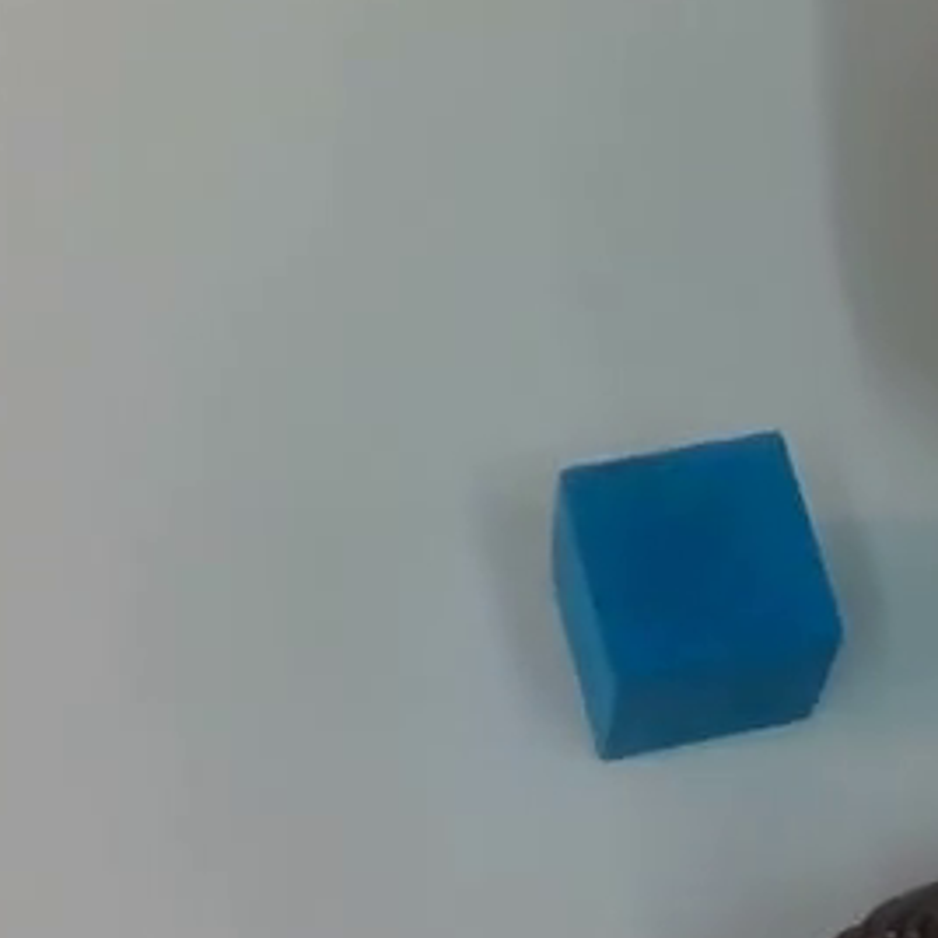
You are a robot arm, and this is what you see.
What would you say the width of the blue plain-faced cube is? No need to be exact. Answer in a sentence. To fit around the blue plain-faced cube, the fingers should spread 0.06 m.
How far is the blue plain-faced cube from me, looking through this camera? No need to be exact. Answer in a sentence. Measured from the camera, the blue plain-faced cube is 0.44 m away.
